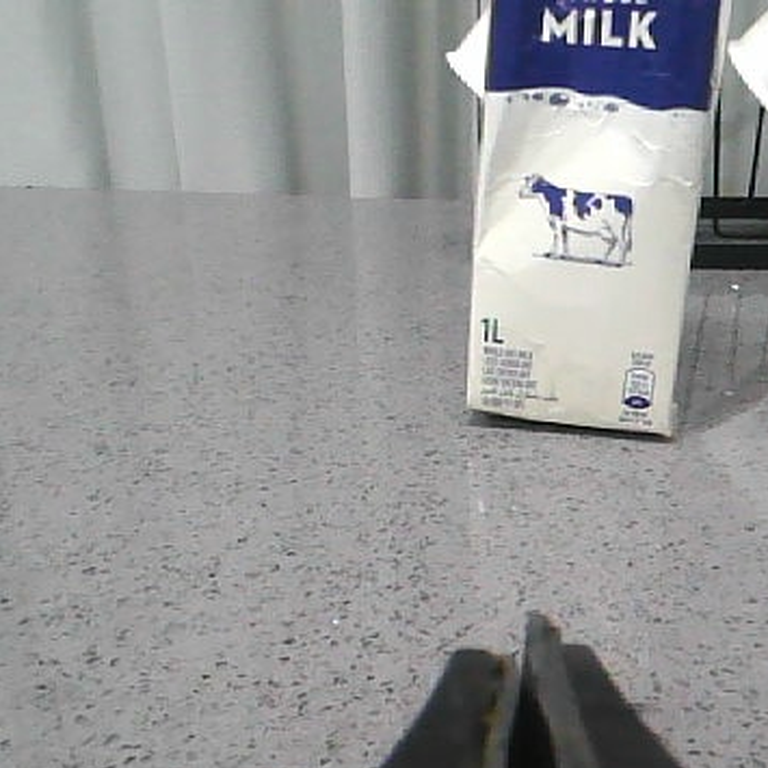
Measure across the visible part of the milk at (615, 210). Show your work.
Physical size ≈ 7.1 cm
Edge pixels: (477, 200), (695, 217)
Apparent size = sqrt((695 - 477)^2 + (217 - 200)^2) = 219 px
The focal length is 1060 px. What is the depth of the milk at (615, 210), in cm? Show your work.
Depth = focal length * physical size / apparent size = 1060 * 7.1 / 219 = 34.4 cm
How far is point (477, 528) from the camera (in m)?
0.313
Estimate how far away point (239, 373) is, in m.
0.428
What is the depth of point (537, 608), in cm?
27.4
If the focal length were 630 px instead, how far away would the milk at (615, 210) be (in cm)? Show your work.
Depth = focal length * physical size / apparent size = 630 * 7.1 / 219 = 20.4 cm
